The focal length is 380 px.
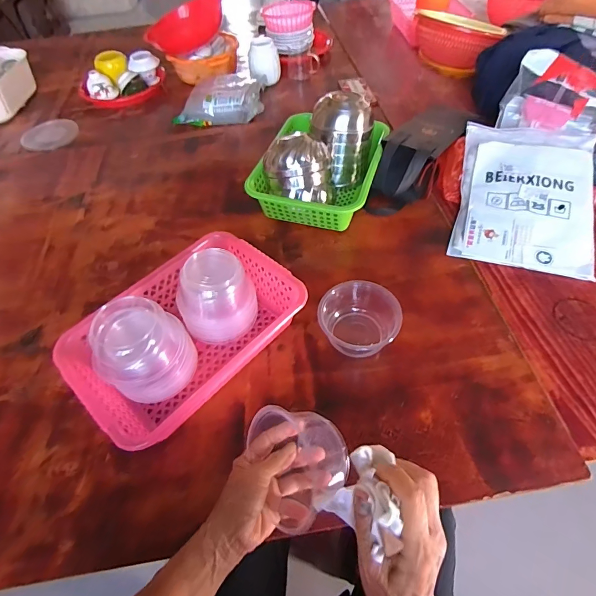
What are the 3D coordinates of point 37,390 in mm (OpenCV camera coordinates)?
(-388, 137, 559)

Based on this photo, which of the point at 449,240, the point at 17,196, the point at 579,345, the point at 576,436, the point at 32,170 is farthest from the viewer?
the point at 32,170

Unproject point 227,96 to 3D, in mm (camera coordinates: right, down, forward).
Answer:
(-176, -505, 942)

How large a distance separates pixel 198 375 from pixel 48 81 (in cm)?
138.5

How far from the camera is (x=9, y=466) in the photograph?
495 mm

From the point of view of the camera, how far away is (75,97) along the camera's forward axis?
115.0cm

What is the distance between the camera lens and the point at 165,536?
44.4 cm

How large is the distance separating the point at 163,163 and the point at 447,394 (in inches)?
30.86

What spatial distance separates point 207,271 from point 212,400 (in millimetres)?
180

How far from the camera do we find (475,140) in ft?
2.442

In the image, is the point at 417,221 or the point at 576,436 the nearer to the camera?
the point at 576,436

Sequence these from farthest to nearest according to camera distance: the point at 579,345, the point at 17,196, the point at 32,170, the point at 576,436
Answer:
the point at 32,170
the point at 17,196
the point at 579,345
the point at 576,436

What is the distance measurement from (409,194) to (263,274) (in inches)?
14.19

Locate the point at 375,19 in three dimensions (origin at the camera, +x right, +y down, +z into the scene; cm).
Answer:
(28.7, -102.7, 138.5)

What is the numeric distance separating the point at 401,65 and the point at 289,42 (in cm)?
34.9

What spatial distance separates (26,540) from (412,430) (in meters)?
0.485

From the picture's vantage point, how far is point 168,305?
608 millimetres

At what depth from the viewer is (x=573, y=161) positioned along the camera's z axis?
2.237 feet

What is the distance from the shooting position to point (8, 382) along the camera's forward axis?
0.568 metres

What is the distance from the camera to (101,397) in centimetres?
47.6

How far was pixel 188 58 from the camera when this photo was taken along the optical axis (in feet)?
3.672

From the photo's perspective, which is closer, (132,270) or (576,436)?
(576,436)
